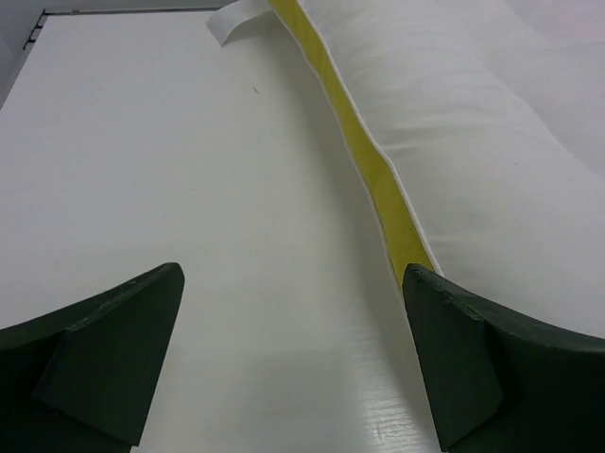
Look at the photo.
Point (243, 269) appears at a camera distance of 9 in.
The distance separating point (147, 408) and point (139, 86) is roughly 13 in.
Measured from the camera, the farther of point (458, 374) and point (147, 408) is point (147, 408).
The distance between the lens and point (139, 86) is 14 in.
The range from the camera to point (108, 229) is 10 in.
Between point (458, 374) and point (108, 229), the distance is 10 in.
